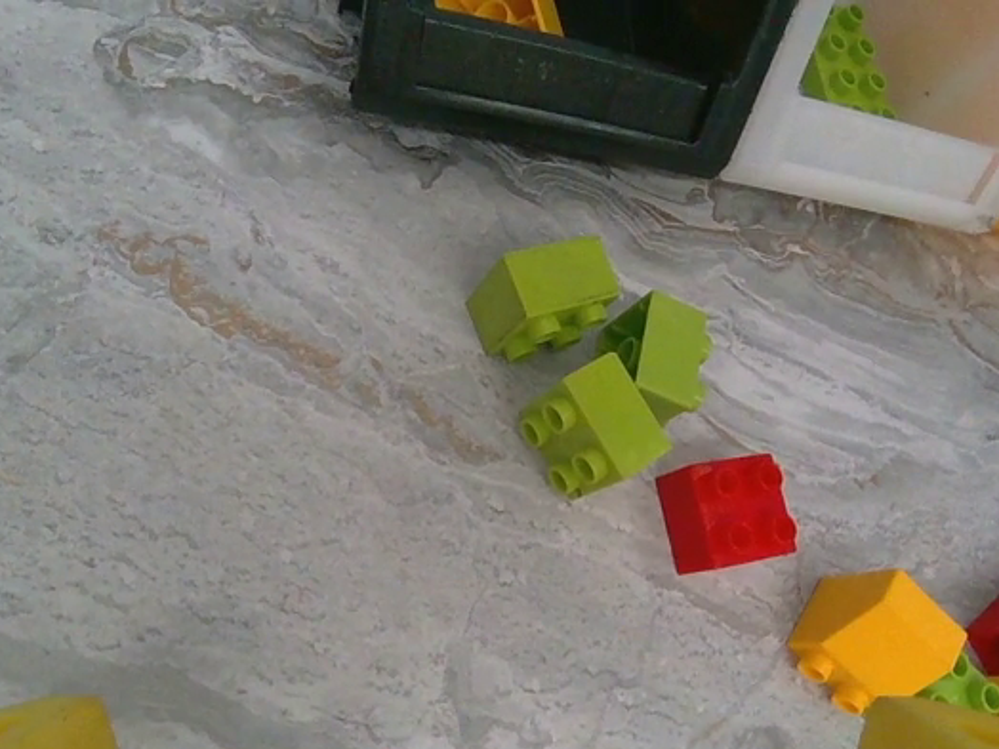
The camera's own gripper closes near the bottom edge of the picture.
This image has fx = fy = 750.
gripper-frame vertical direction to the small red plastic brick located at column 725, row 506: down
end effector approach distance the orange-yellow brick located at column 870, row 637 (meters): 0.109
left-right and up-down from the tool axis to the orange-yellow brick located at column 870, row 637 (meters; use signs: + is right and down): (0.115, 0.072)
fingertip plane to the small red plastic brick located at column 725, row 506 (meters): 0.125
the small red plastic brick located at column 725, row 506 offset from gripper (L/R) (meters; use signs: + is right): 0.071
